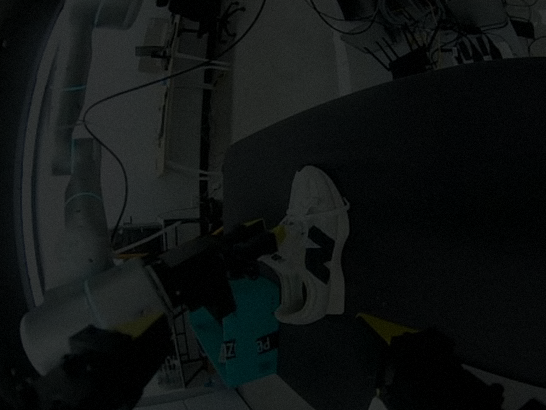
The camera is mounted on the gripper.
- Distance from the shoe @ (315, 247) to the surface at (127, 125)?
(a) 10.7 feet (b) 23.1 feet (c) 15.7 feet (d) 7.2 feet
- (a) 10.7 feet
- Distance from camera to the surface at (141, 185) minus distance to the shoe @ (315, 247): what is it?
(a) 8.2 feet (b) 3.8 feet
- (a) 8.2 feet
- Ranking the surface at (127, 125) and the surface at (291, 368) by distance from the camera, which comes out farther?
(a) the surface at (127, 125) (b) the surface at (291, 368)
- (a) the surface at (127, 125)
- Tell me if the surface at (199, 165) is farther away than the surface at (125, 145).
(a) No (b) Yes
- (b) Yes
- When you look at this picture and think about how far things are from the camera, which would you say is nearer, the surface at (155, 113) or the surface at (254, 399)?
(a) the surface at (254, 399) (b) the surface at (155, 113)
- (a) the surface at (254, 399)
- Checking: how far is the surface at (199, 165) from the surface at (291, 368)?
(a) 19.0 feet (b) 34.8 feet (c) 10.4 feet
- (c) 10.4 feet
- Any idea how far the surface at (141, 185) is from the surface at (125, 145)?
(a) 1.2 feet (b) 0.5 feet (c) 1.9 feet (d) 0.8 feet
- (c) 1.9 feet
